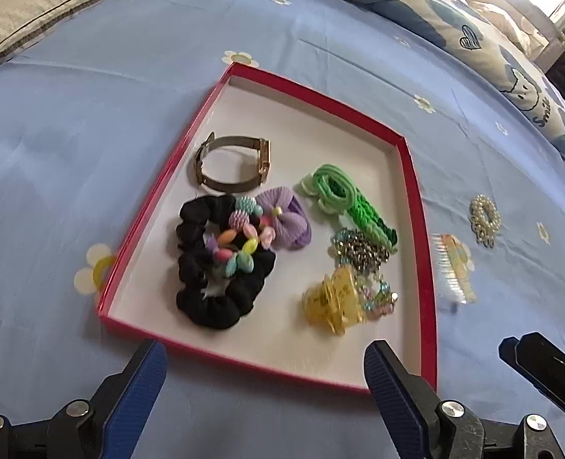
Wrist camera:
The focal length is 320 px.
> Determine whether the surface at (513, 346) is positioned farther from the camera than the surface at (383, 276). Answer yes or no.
no
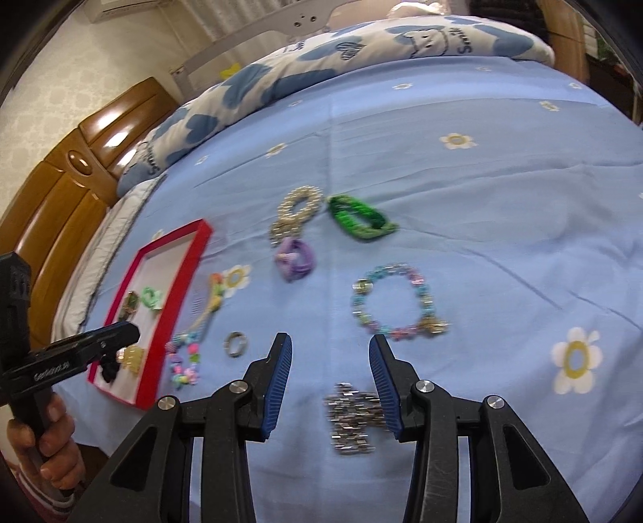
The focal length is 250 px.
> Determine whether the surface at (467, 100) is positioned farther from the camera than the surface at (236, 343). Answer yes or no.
yes
